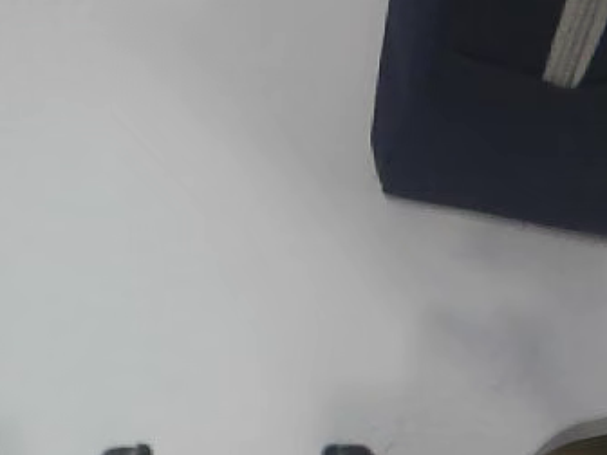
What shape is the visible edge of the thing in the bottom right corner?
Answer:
Curved, like part of a circle
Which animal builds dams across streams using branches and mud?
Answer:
Beavers build dams across streams using branches and mud.
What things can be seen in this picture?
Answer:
A dark navy bag-like item with a grey strip, part of a brown object with a grey rim, and two dark gripper tips are in view on a pale surface.
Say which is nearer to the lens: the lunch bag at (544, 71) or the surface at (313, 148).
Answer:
The lunch bag at (544, 71).
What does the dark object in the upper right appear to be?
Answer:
It appears to be a navy bag with a grey strap or trim.
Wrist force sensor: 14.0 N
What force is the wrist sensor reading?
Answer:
The wrist sensor is reading 14.0 N.
